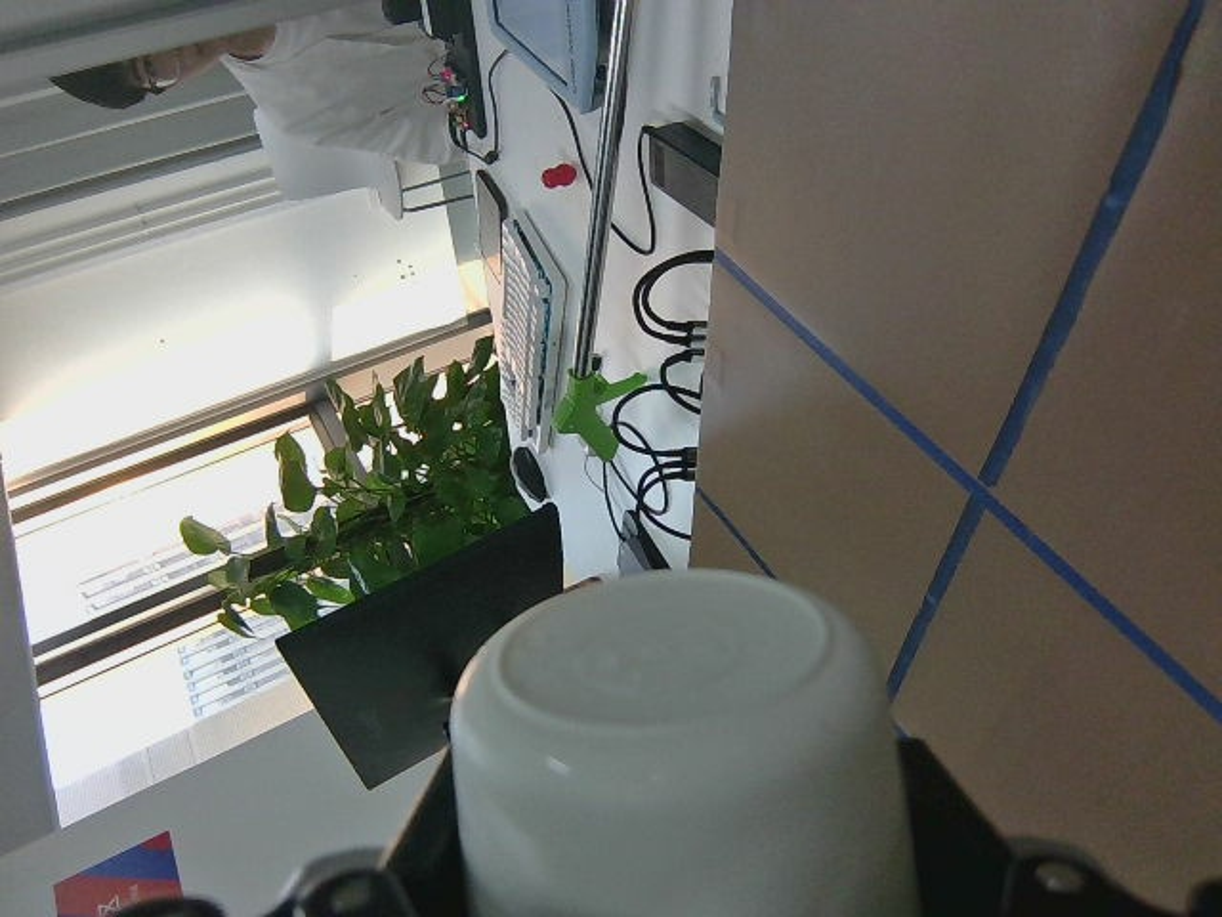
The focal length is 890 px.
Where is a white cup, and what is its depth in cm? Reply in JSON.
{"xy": [673, 736], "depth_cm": 9.8}
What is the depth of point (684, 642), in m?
0.116
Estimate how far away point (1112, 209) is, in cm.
32.4
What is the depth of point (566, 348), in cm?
116.4
